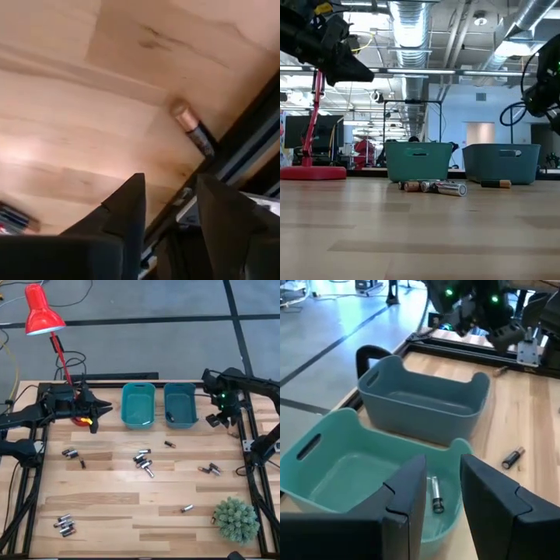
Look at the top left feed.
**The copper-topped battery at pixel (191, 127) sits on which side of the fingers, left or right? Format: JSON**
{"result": "right"}

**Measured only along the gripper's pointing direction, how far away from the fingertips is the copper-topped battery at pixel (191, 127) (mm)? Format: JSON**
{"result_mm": 65}

